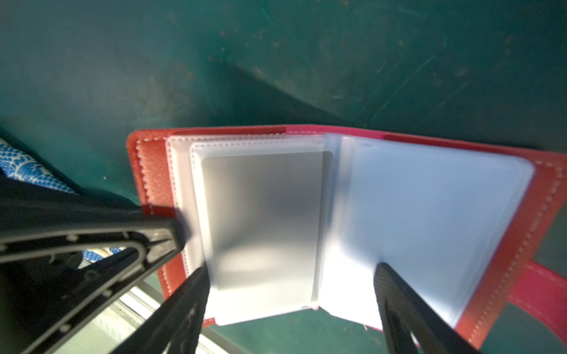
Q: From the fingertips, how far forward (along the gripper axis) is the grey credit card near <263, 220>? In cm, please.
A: 0.8 centimeters.
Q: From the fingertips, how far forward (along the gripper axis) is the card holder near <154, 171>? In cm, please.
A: 1.0 centimeters.
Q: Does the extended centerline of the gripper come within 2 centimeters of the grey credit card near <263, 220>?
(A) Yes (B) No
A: B
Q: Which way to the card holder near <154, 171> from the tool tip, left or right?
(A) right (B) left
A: B
